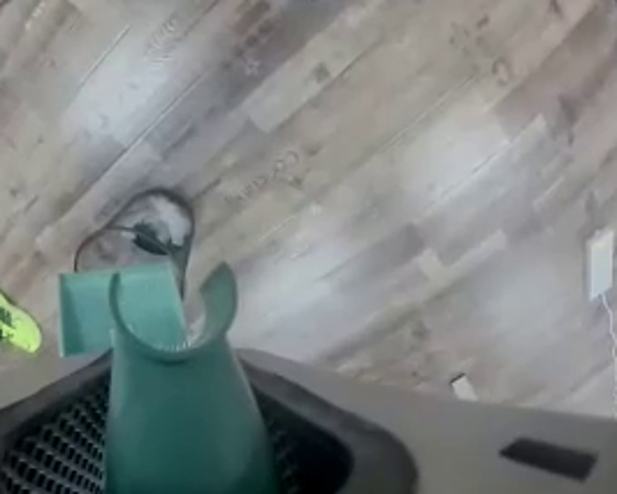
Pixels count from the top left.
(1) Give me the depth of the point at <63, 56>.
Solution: about 58.3 centimeters
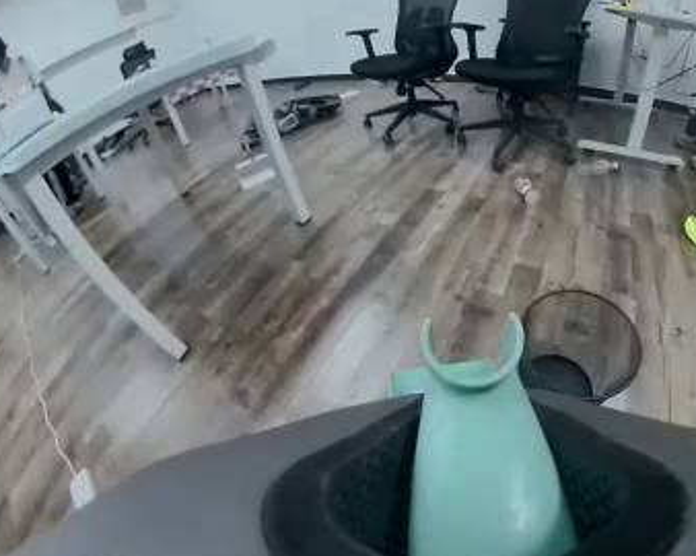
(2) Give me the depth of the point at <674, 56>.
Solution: about 104.0 centimeters
